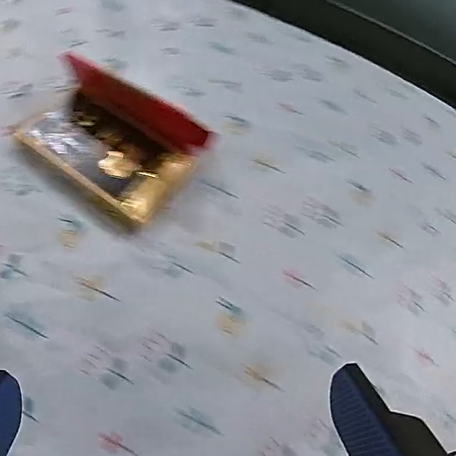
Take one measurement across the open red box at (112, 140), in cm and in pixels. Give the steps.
True span ≈ 6.6 cm
Opposite edges: (81, 190), (144, 91)
Span in the image = √((144 − 81)² + (190 − 91)²) = 117 px
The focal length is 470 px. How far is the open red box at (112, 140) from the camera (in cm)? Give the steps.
Distance from the camera = focal length × true span ÷ span in the image = 470 × 6.6 ÷ 117 = 26.5 cm
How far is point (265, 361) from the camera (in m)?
0.238
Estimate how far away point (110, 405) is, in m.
0.215
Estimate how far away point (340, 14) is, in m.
0.689
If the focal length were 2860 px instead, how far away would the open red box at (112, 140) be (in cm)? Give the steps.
Distance from the camera = focal length × true span ÷ span in the image = 2860 × 6.6 ÷ 117 = 161.3 cm
